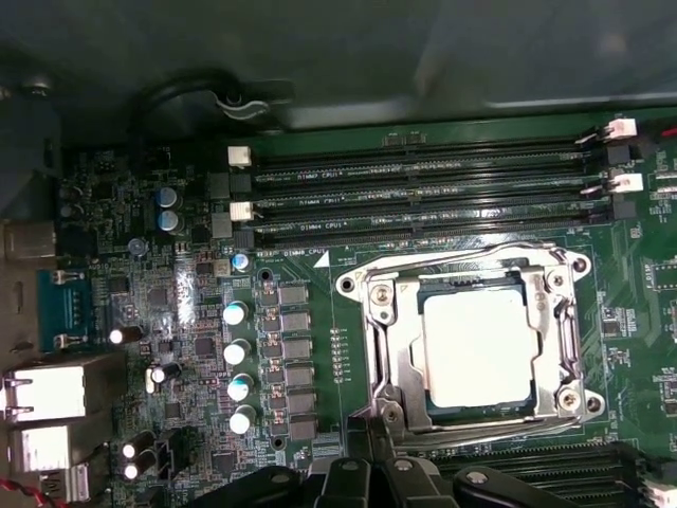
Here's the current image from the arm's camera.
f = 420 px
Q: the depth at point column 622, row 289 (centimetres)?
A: 16.9 cm.
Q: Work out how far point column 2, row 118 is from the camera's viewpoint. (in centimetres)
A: 10.8 cm.
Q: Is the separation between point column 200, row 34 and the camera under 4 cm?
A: Nope.
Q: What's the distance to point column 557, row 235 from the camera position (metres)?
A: 0.168 m.
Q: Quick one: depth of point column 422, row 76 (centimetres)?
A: 13.8 cm.
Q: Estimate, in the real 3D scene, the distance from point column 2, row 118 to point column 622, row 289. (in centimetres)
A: 21.8 cm.
